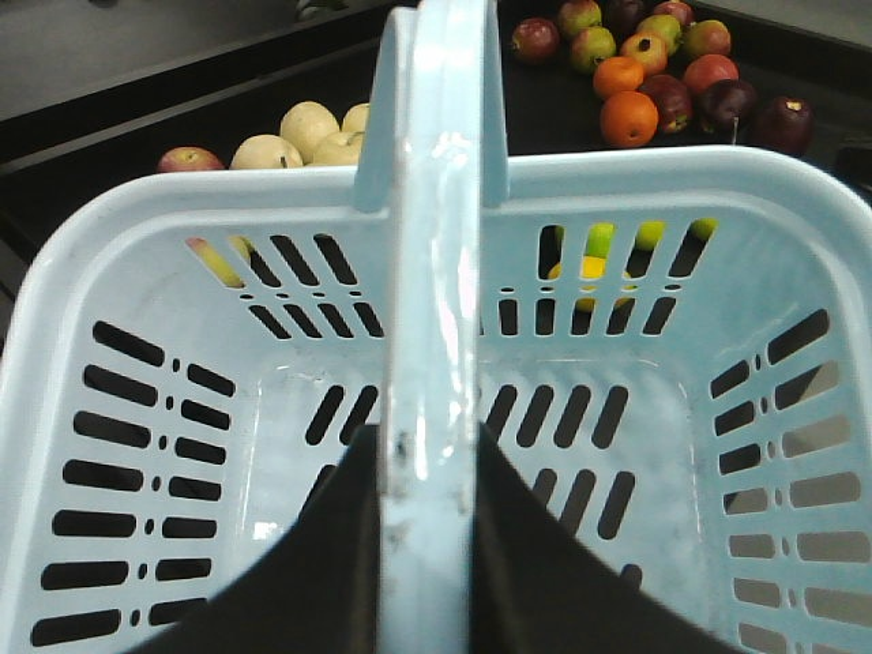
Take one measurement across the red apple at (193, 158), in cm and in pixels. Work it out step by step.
Real size ≈ 6.0 cm
Opposite edges: (159, 160), (216, 157)
Apparent size = √((216 − 159)² + (160 − 157)²) = 57 px
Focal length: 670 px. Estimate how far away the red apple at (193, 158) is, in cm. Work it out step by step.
Distance from the camera = focal length × real size ÷ apparent size = 670 × 6.0 ÷ 57 = 70.5 cm
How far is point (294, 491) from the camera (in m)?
0.329
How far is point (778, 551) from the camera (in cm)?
23.7
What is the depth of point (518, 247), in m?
0.248
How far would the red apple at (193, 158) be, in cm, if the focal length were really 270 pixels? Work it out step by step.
Distance from the camera = focal length × real size ÷ apparent size = 270 × 6.0 ÷ 57 = 28.4 cm
